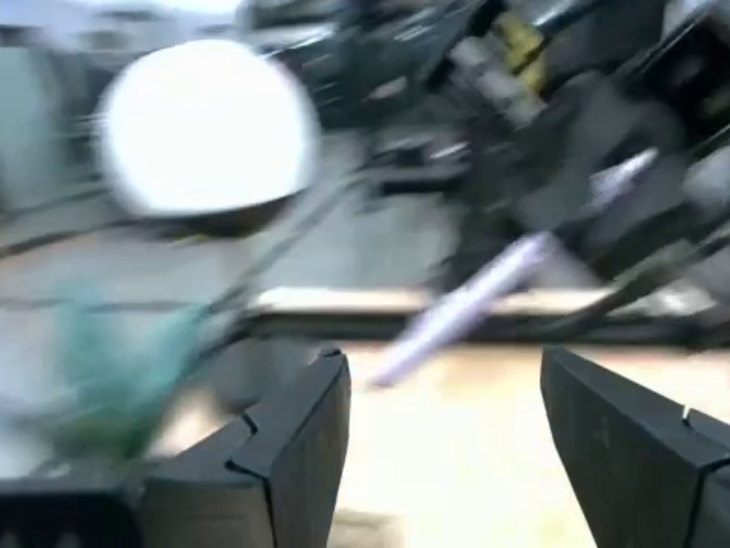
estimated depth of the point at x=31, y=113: 5108mm
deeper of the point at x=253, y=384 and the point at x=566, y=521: the point at x=253, y=384
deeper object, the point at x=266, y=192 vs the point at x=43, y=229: the point at x=43, y=229
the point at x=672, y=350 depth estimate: 621mm
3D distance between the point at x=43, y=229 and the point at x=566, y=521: 5567mm
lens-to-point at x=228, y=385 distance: 611mm
